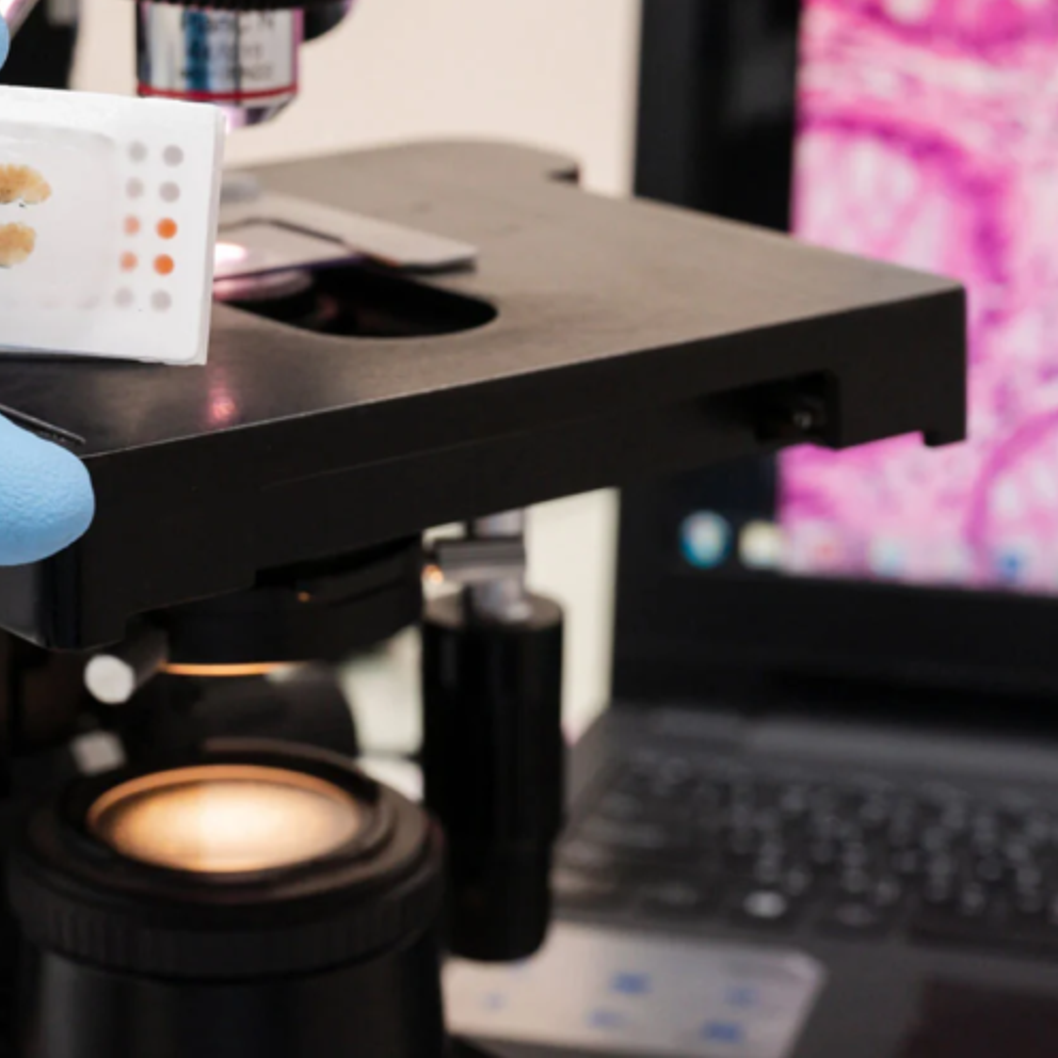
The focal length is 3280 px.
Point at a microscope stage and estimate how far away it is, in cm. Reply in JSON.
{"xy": [472, 397], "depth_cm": 40.9}
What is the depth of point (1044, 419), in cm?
62.9
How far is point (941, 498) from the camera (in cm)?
63.7
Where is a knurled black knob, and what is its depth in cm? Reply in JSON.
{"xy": [495, 768], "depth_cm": 47.2}
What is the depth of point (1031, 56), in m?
0.618
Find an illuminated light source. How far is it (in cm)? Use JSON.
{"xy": [227, 818], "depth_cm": 45.7}
